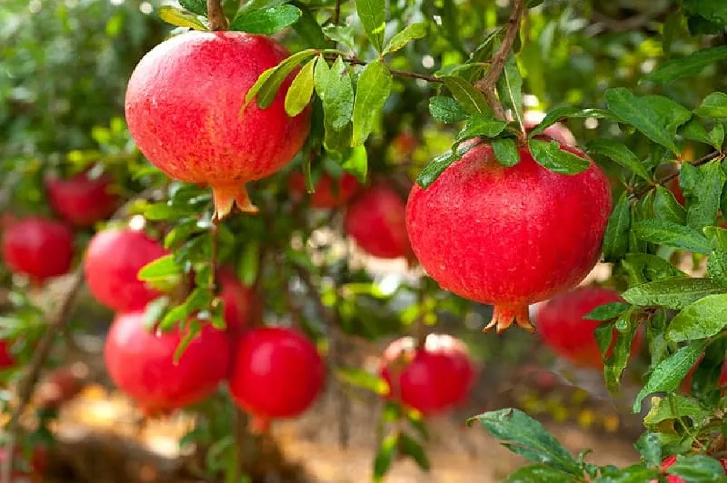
From the green leaf @ x=526, y=438 to the glossy green leaf @ x=370, y=99 it is 18 cm.
The glossy green leaf @ x=370, y=99 is at a depth of 60 cm.
The picture puts the point at x=479, y=263 at a depth of 60 cm.
